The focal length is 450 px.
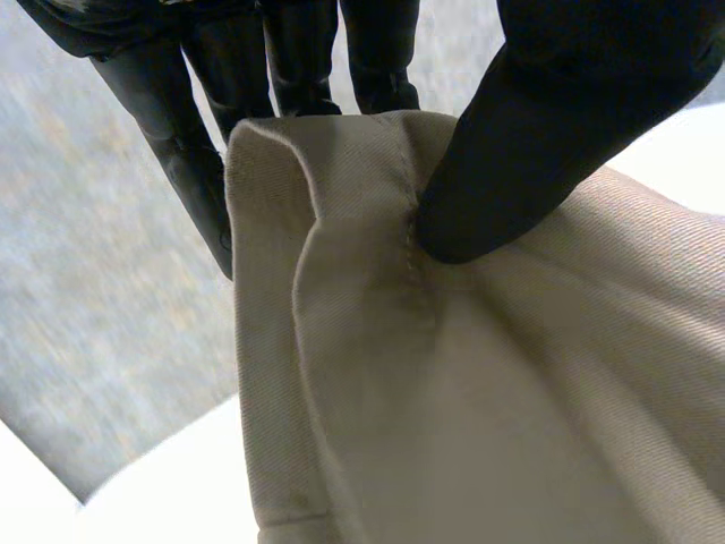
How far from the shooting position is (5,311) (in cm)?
57.7

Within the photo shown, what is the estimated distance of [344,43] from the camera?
2.163ft

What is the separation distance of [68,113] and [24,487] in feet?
1.564

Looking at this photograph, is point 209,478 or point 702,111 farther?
point 702,111

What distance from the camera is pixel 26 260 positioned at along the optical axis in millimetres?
574

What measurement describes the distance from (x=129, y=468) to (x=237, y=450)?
0.202 metres

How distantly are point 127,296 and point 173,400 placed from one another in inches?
6.72

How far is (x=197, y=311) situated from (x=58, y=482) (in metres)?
0.300

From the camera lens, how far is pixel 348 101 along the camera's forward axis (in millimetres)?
675

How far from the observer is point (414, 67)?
27.45 inches

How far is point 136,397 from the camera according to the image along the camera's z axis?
646mm

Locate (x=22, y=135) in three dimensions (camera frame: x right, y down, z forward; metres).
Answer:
(-0.427, -0.176, 0.551)

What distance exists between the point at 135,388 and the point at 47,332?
0.452 feet

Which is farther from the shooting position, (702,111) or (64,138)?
(702,111)

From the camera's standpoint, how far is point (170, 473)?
0.590 metres

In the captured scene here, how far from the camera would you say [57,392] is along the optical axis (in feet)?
2.007

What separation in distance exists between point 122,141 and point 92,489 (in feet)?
1.641

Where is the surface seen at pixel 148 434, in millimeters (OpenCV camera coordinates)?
(-321, 238, 660)

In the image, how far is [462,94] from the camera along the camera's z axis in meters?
0.732

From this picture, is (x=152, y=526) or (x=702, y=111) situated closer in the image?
(x=152, y=526)

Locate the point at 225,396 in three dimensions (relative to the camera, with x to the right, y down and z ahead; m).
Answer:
(-0.213, 0.186, 0.687)
